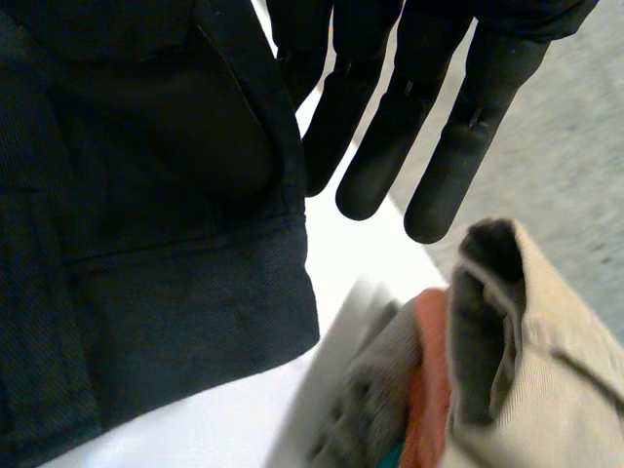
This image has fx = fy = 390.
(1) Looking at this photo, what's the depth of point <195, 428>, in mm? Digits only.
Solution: 184
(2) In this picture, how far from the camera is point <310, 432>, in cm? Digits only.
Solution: 23.8
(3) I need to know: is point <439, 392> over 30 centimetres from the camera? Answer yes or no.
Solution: No
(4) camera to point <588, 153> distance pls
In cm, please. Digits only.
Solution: 48.5
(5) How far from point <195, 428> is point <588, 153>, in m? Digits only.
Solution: 0.545
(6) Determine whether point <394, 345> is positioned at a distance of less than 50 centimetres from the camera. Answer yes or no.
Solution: Yes
